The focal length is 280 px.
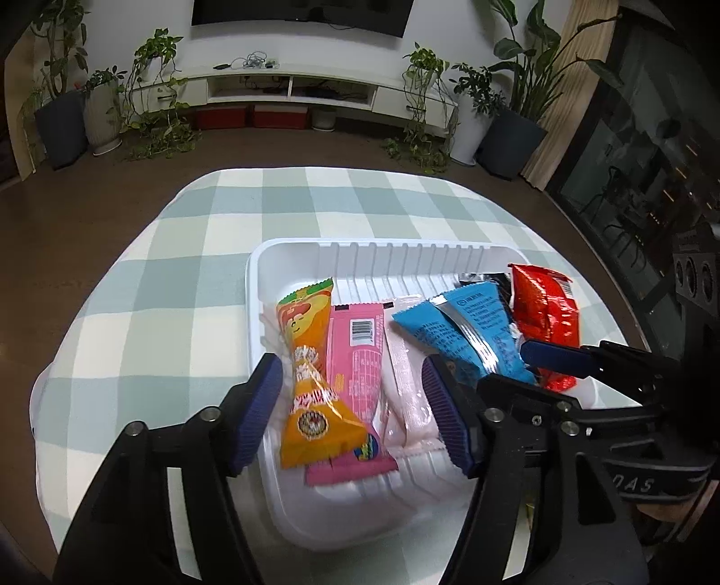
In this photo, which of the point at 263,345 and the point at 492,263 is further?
the point at 492,263

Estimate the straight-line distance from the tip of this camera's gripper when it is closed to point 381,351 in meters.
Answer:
0.052

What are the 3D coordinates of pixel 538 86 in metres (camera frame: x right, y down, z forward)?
(1.326, -1.433, 1.224)

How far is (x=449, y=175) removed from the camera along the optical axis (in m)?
1.590

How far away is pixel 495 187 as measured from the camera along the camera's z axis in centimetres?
168.3

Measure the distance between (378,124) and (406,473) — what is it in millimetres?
2015

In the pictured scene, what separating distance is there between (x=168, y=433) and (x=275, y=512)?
0.235ft

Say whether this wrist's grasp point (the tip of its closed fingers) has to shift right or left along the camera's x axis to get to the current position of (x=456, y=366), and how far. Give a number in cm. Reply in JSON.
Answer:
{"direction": "right", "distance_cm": 6.4}

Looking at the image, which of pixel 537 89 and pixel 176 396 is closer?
pixel 176 396

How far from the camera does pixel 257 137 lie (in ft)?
4.546

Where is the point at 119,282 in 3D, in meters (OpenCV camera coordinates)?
(-0.201, -0.005, 0.177)

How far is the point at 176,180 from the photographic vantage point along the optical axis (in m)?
1.029

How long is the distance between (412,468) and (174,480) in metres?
0.145

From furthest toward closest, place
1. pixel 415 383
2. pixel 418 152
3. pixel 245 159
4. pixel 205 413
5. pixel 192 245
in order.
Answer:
1. pixel 418 152
2. pixel 245 159
3. pixel 192 245
4. pixel 415 383
5. pixel 205 413

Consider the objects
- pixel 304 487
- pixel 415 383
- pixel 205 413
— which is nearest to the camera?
pixel 205 413

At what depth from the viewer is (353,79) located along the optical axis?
1.265 meters

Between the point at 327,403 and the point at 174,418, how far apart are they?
0.101 metres

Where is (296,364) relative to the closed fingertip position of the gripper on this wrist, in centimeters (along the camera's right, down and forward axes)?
(-2.9, 0.6, 0.9)

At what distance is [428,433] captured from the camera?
0.151m

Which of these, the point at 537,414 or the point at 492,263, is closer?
the point at 537,414

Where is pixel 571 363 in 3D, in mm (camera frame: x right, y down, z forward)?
(148, 51, 138)

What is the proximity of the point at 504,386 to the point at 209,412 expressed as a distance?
12.6 cm

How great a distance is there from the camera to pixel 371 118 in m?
1.675

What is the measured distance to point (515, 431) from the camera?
0.219ft

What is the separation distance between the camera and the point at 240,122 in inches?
55.73

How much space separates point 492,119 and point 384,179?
72.81 inches

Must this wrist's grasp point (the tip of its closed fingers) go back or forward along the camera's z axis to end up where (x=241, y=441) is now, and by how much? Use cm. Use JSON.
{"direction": "back", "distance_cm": 6.3}
